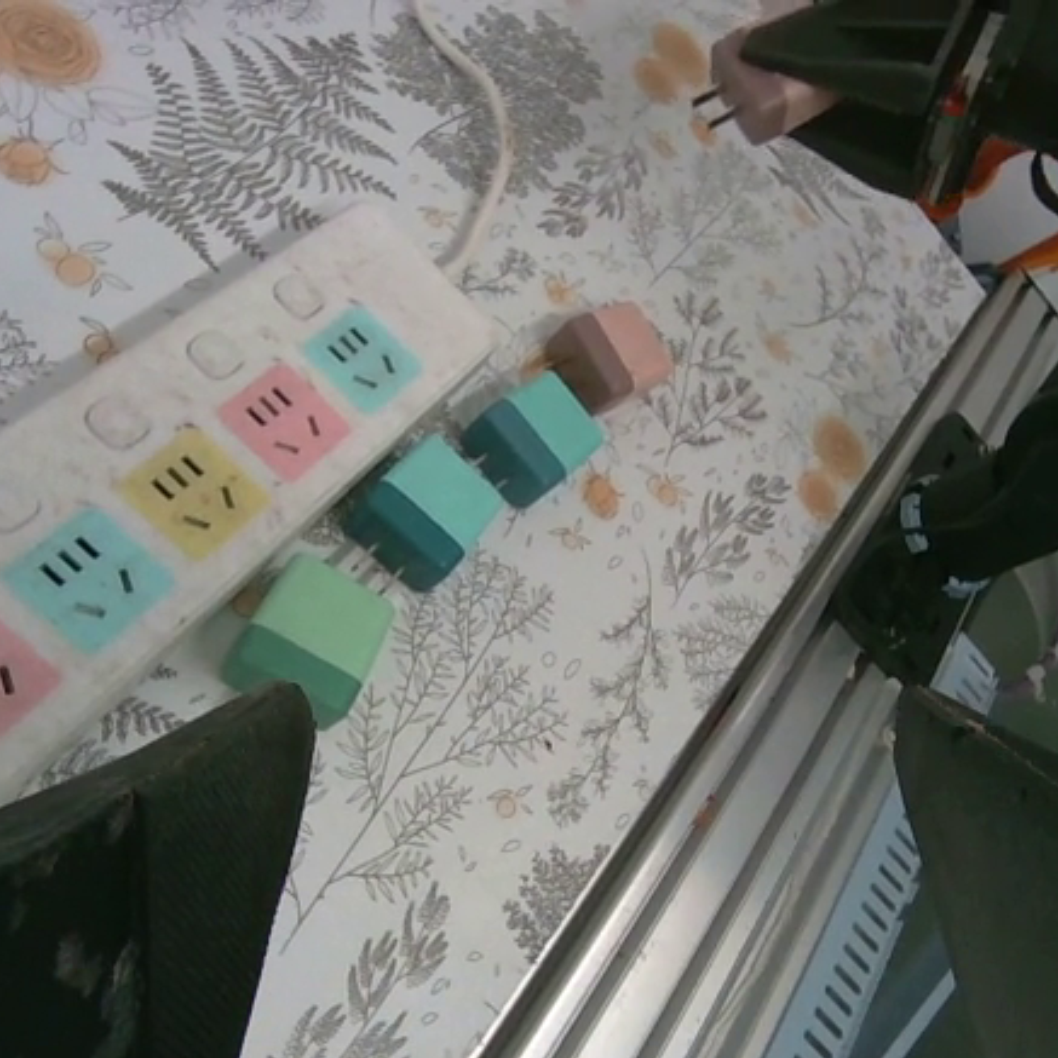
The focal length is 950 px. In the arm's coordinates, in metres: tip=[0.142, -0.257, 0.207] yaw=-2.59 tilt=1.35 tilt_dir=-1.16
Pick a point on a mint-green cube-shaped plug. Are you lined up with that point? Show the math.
Mint-green cube-shaped plug: pixel (318, 630)
Where the gripper would land if lowered straight down: (281, 867)
Offset right in the image ≈ -0.006 m, after correcting for the viewing angle (in raw pixels, the point is right of the landing spot)
Offset up in the image ≈ 0.071 m
Image right, in the arm's axes = (cos(yaw), sin(yaw)) = (cos(-2.59), sin(-2.59)) = (-0.852, -0.524)
Image up, in the arm's axes = (-sin(yaw), cos(yaw)) = (0.524, -0.852)
Move = offset right · image right + offset up · image up = -0.006 · (-0.852, -0.524) + 0.071 · (0.524, -0.852) = (0.042, -0.057) m
Goal = tip + move = (0.142, -0.257) + (0.042, -0.057) = (0.184, -0.314) m
Length of the move = √(0.042² + (-0.057)²) = 0.071 m
Lined up (within 0.02 m)? 0.071 ≥ 0.02, so no
